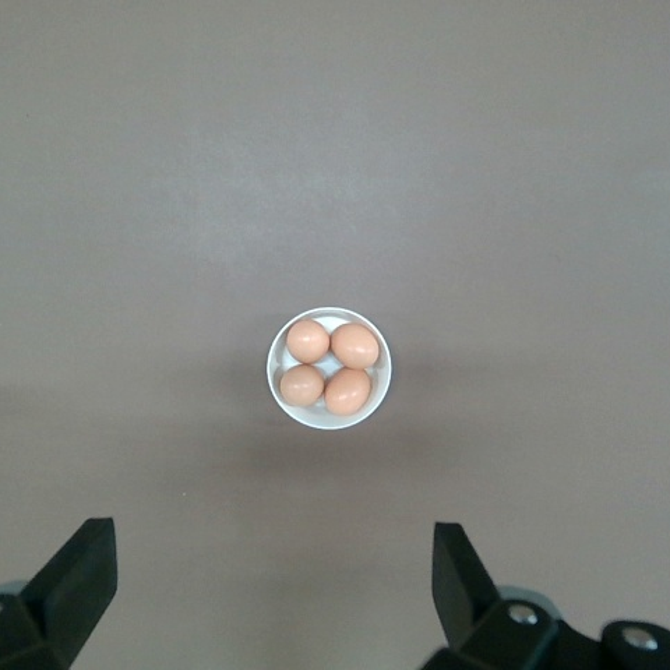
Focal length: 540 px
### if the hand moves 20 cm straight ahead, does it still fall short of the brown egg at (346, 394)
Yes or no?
yes

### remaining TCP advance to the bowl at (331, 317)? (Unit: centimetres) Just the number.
39.0

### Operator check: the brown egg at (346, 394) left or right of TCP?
right

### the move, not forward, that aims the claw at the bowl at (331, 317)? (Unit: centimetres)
right: 3.1, then up: 3.5

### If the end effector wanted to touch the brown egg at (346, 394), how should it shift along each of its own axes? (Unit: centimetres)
right: 4.5, then down: 3.7, then forward: 35.5

